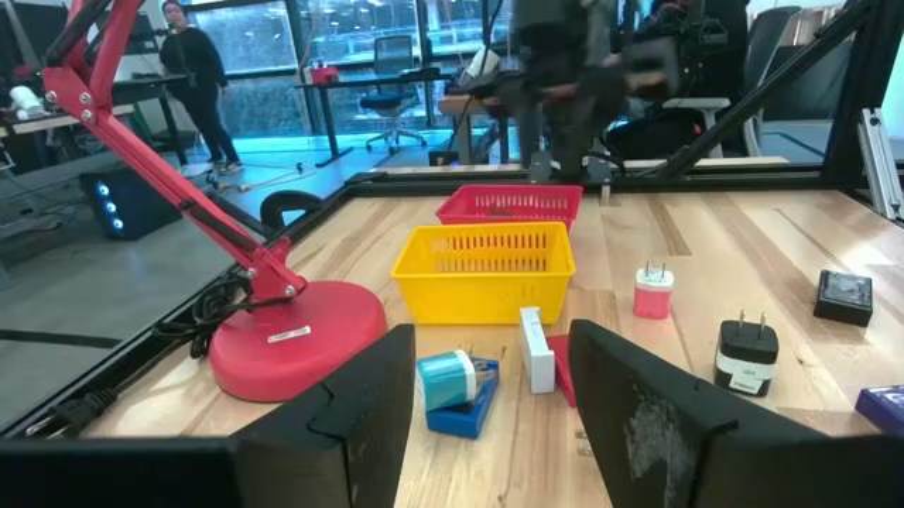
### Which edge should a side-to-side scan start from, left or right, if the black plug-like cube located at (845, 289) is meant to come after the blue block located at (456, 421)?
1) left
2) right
1

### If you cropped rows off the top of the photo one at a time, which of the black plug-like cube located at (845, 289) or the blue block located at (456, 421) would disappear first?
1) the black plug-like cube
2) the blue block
1

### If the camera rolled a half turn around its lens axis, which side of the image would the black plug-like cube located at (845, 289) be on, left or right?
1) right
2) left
2

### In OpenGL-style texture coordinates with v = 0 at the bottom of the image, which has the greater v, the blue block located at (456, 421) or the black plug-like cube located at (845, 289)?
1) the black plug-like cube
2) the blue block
1

